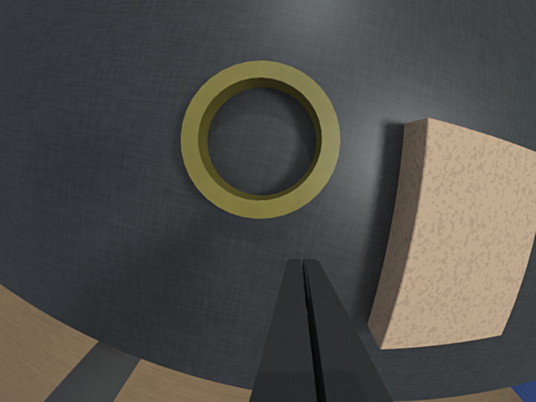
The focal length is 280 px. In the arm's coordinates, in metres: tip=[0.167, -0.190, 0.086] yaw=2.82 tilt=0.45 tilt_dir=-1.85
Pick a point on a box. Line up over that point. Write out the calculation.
Box: at (455, 237)
Where the gripper would land: (290, 216)
Offset right in the picture: about 0.111 m
Offset up in the picture: about -0.007 m
Picture right, in the arm's axes = (cos(yaw), sin(yaw)) = (cos(2.82), sin(2.82)) = (-0.949, 0.316)
Picture up, in the arm's axes = (-sin(yaw), cos(yaw)) = (-0.316, -0.949)
Move = offset right * picture right + offset up * picture up = 0.111 * (-0.949, 0.316) + (-0.007) * (-0.316, -0.949) = (-0.103, 0.042) m
Target = tip + move = (0.167, -0.190) + (-0.103, 0.042) = (0.064, -0.148) m
Length of the move = sqrt((-0.103)^2 + 0.042^2) = 0.111 m
Lined up already (within 0.02 m)? 0.111 >= 0.02, so no
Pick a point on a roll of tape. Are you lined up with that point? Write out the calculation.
Roll of tape: at (226, 90)
Where the gripper would land: (290, 216)
Offset right in the picture: about -0.042 m
Offset up in the picture: about 0.084 m
Picture right, in the arm's axes = (cos(yaw), sin(yaw)) = (cos(2.82), sin(2.82)) = (-0.949, 0.316)
Picture up, in the arm's axes = (-sin(yaw), cos(yaw)) = (-0.316, -0.949)
Move = offset right * picture right + offset up * picture up = -0.042 * (-0.949, 0.316) + 0.084 * (-0.316, -0.949) = (0.013, -0.093) m
Target = tip + move = (0.167, -0.190) + (0.013, -0.093) = (0.180, -0.283) m
Length of the move = sqrt(0.013^2 + (-0.093)^2) = 0.094 m
Lined up (within 0.02 m)? 0.094 >= 0.02, so no
